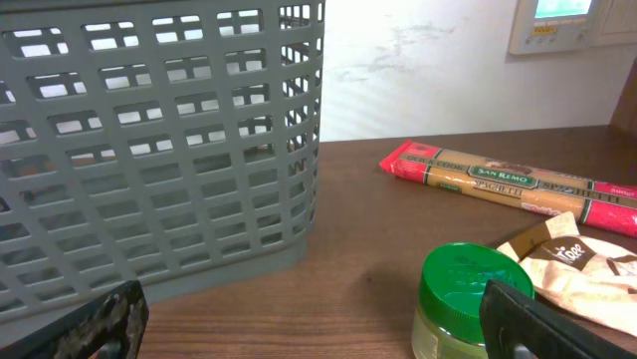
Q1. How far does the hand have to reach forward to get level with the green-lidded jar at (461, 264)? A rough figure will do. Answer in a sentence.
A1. To be level with the green-lidded jar at (461, 264), the gripper must still advance 10 cm.

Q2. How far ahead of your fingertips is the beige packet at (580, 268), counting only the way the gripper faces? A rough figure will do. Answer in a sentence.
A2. The gripper's remaining advance to be level with the beige packet at (580, 268) is 15 cm.

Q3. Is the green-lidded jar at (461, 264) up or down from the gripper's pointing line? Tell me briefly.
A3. It's down.

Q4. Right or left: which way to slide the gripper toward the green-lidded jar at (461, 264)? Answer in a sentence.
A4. For alignment with the green-lidded jar at (461, 264), the direction of travel is right.

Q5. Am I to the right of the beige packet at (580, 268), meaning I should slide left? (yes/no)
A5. No

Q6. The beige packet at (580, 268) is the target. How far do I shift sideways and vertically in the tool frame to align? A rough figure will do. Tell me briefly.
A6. Move 23 cm right and 12 cm down.

